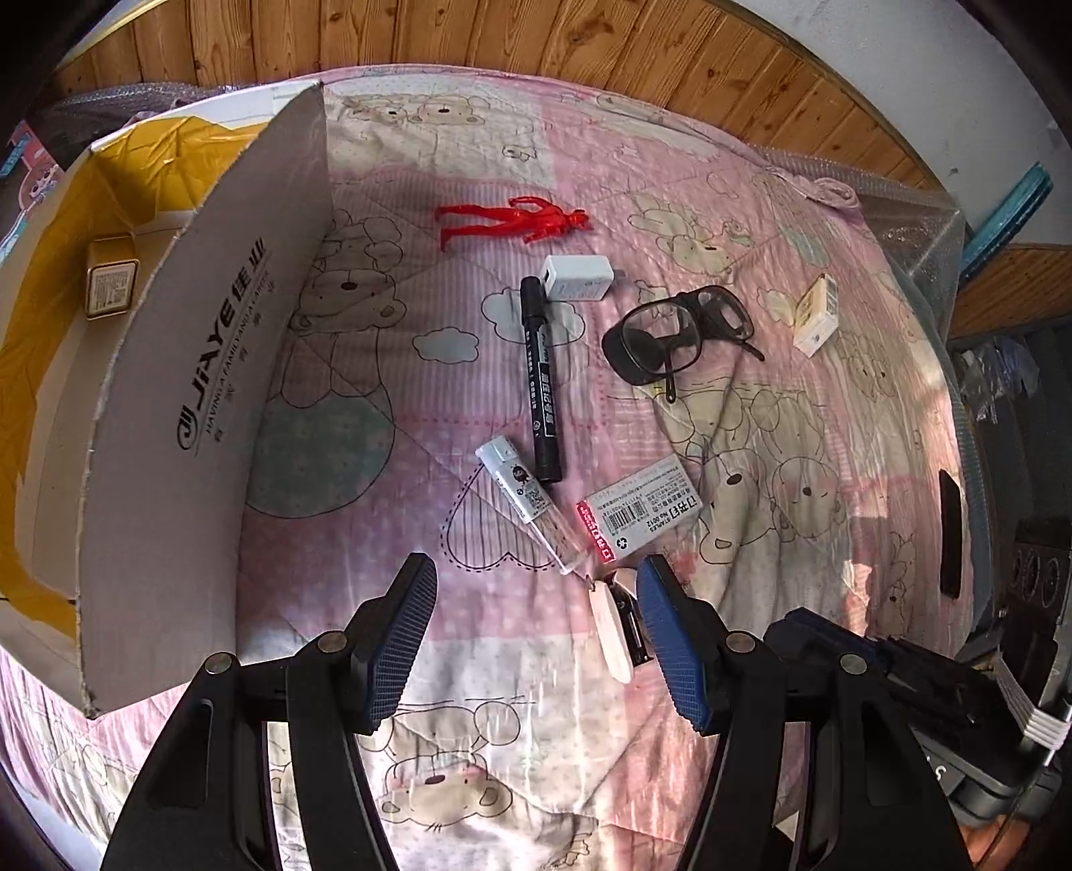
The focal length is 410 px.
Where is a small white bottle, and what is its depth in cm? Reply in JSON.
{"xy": [541, 518], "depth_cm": 22.1}
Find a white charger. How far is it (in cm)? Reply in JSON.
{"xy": [571, 277], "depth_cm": 24.7}
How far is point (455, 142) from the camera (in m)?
0.302
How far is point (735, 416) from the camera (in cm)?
28.0
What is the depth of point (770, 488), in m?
0.268
